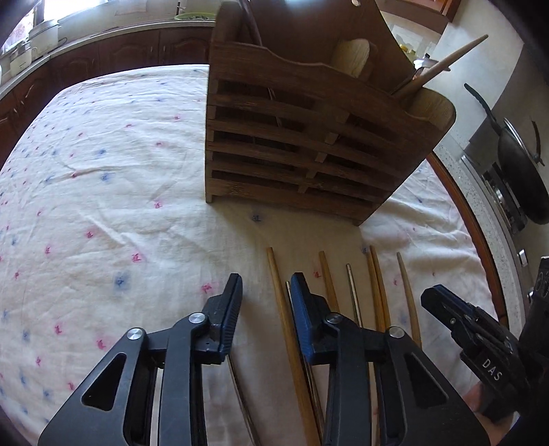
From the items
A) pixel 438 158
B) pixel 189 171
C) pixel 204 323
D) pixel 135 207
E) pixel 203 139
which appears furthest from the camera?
pixel 438 158

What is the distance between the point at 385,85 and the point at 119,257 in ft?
0.752

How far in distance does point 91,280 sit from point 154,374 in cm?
8.6

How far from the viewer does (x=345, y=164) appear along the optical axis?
0.129m

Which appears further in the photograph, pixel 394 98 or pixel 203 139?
pixel 203 139

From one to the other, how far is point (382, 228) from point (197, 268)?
0.177m

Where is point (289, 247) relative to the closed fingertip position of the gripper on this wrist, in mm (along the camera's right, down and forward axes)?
(19, -18, 24)

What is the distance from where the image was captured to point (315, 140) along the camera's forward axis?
0.365 ft

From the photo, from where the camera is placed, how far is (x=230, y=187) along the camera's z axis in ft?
0.482

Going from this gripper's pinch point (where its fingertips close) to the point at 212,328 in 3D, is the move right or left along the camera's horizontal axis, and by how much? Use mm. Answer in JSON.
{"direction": "left", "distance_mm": 20}

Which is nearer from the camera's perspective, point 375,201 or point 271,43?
point 271,43

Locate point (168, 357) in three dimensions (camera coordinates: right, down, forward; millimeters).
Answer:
(-32, 45, 56)

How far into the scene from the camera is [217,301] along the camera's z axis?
0.093m

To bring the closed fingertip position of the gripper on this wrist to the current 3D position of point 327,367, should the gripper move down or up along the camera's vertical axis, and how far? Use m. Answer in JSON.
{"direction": "down", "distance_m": 0.059}

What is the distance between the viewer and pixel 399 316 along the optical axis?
0.144m

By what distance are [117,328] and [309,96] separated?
0.552ft

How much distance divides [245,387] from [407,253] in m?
0.194

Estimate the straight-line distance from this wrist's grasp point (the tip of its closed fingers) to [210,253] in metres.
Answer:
0.040

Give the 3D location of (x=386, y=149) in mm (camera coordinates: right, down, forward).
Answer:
(78, -48, 112)

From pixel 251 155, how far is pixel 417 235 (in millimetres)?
212

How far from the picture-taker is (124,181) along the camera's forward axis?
14.9cm

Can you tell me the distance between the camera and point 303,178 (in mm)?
138

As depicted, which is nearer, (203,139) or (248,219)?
(248,219)

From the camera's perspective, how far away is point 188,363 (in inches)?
2.16

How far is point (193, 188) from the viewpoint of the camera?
163mm

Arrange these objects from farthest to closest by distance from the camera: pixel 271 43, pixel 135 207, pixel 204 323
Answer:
1. pixel 135 207
2. pixel 271 43
3. pixel 204 323

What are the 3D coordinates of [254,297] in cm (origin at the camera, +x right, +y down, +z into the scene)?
(-0.6, 4.6, 12.9)
